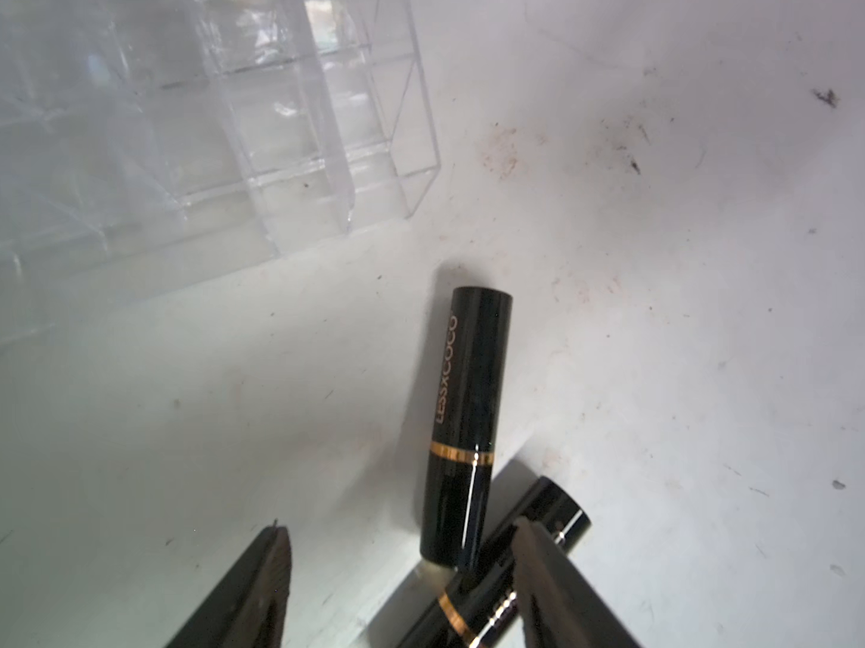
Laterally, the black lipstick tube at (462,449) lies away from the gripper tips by 0.017 metres right.
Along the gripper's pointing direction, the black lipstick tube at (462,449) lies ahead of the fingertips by 0.027 metres.
